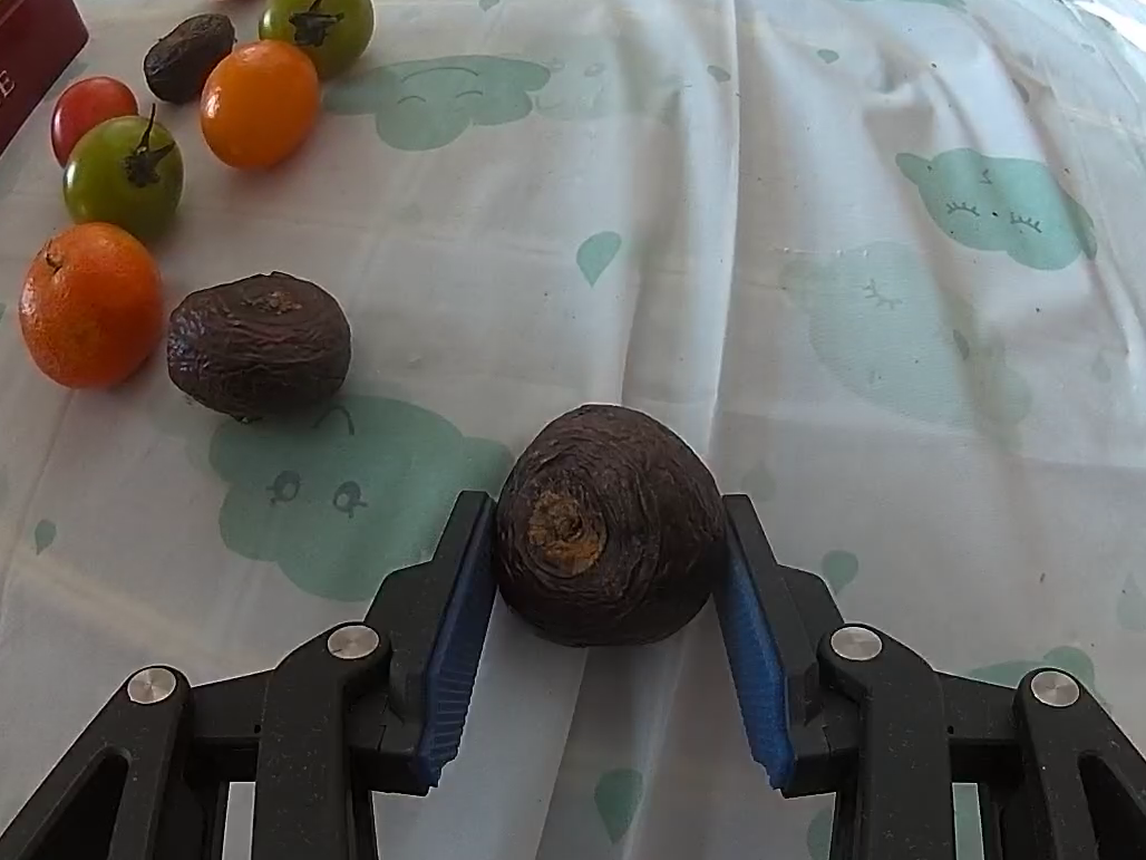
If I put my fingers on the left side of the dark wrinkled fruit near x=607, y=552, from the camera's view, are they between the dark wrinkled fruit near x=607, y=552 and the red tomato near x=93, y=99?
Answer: Yes
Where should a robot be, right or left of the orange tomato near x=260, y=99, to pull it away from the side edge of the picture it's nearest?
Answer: Right
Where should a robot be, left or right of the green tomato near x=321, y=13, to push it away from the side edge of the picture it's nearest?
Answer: Left
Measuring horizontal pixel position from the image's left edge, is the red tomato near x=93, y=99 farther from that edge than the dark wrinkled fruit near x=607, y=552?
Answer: No
